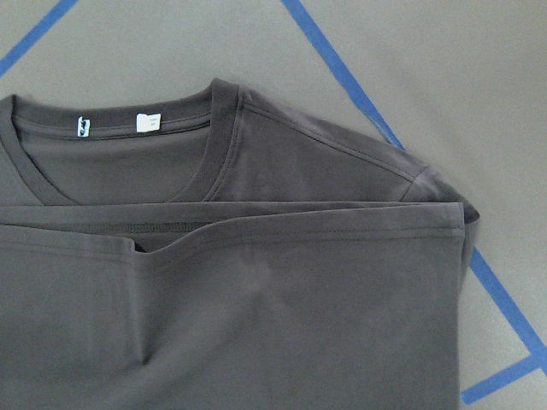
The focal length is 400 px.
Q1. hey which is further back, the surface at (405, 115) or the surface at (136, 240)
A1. surface at (136, 240)

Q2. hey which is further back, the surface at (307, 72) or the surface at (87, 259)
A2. surface at (87, 259)

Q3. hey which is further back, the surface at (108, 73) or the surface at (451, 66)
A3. surface at (108, 73)

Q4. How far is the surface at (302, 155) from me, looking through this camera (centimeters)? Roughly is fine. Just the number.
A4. 27

